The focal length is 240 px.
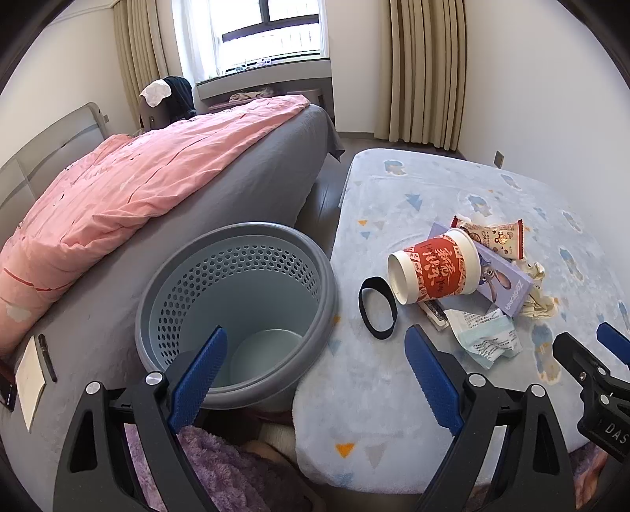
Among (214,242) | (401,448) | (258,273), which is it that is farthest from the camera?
(258,273)

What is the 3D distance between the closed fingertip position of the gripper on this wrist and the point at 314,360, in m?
0.10

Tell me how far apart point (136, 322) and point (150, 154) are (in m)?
0.48

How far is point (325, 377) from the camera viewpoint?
8.33 inches

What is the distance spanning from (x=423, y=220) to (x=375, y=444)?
32.6 cm

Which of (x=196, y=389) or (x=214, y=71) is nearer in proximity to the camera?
(x=196, y=389)

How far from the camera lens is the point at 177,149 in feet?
1.60

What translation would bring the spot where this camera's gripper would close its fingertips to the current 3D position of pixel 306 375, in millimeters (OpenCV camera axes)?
(-9, 66, 84)

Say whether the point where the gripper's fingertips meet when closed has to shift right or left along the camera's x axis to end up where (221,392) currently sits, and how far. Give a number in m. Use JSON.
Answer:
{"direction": "left", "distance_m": 0.085}

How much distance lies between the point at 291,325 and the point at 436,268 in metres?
0.34

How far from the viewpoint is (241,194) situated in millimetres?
484

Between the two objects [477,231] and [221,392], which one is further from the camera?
[477,231]

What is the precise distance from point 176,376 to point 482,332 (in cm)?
23.5

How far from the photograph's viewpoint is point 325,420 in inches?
7.22

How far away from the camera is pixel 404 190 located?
42.5cm

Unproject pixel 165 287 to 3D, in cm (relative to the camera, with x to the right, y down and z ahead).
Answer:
(-22.6, 2.7, 31.1)

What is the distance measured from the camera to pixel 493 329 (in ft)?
0.59

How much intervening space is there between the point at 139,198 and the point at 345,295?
422mm

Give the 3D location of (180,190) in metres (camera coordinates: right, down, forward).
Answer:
(-0.256, -0.147, 0.386)

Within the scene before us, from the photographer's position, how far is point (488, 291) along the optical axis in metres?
0.21

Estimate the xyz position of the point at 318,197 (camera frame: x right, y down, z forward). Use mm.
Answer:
(12, -395, 1295)

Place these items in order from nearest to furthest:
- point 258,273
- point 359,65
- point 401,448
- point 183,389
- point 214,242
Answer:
point 183,389 → point 401,448 → point 214,242 → point 258,273 → point 359,65

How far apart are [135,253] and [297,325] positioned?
1.115 ft

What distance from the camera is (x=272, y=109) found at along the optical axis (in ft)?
2.50

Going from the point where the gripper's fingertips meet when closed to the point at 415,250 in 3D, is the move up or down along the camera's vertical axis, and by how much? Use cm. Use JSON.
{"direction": "up", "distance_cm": 5.2}

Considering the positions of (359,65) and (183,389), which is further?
(359,65)

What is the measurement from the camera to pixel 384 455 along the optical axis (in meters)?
0.15
